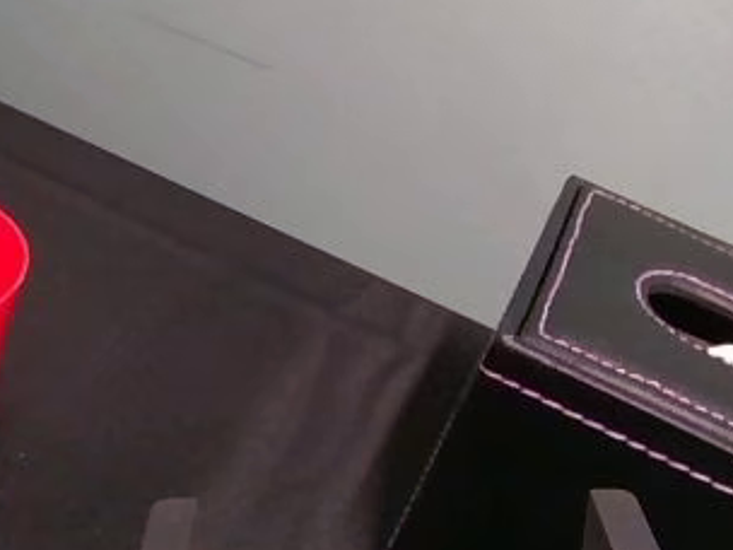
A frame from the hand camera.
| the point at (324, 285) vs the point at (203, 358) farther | The point at (324, 285) |
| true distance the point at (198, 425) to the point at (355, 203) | 444 mm |
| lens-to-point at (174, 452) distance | 298 mm |
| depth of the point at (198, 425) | 312 mm |
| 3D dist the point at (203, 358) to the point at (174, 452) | 50 mm |
